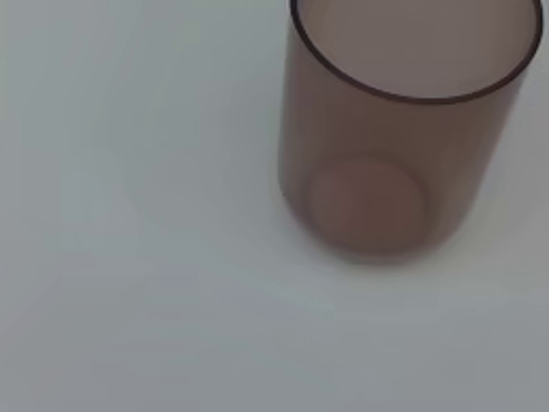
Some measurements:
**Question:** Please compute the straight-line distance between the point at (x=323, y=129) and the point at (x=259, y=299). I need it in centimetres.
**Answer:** approx 7.3 centimeters

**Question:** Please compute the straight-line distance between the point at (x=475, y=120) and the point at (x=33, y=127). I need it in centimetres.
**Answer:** approx 16.4 centimeters

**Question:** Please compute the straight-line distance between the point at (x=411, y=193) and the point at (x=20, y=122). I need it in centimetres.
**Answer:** approx 14.3 centimeters

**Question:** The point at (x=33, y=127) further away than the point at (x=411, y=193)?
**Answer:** yes

